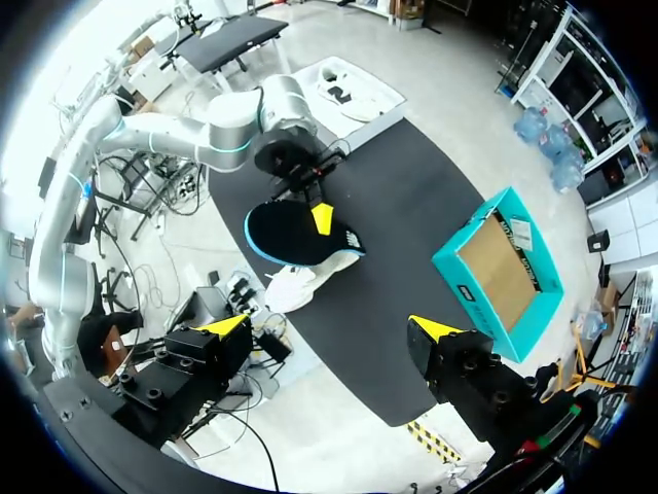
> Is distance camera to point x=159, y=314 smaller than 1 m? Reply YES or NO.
NO
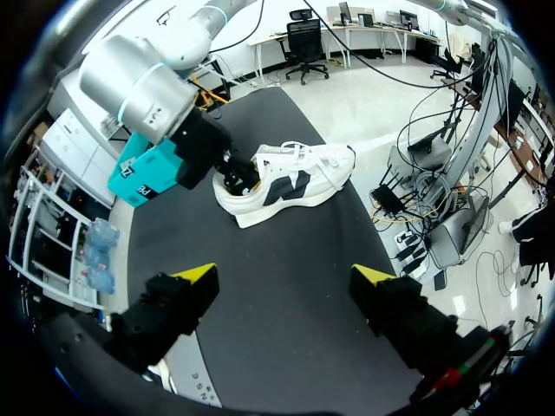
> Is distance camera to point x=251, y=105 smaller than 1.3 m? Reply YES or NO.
YES
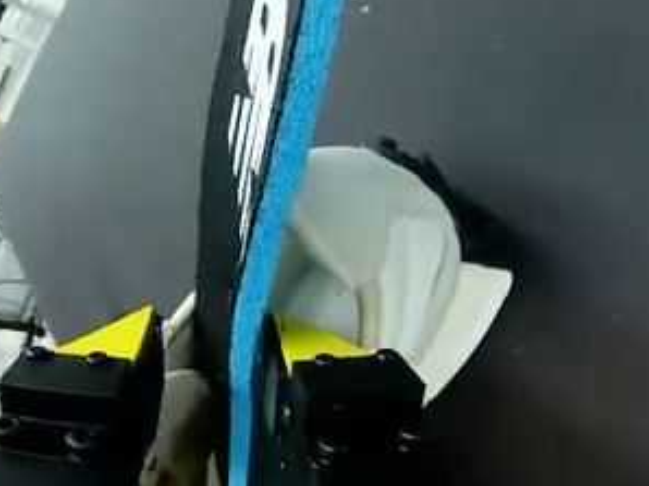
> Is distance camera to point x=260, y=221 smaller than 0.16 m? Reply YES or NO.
YES
